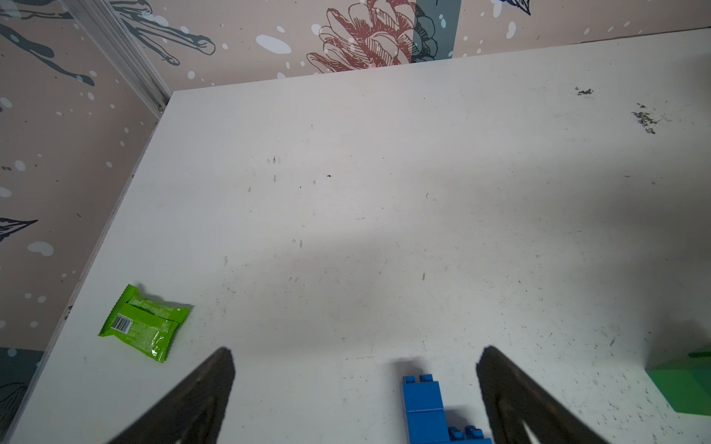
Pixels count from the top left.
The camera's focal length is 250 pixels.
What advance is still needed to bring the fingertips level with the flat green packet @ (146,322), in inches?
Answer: 5.3 inches
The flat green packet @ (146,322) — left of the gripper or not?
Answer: yes
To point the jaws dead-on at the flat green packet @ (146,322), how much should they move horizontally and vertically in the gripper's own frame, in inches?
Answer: 9.0 inches left, then 5.2 inches down
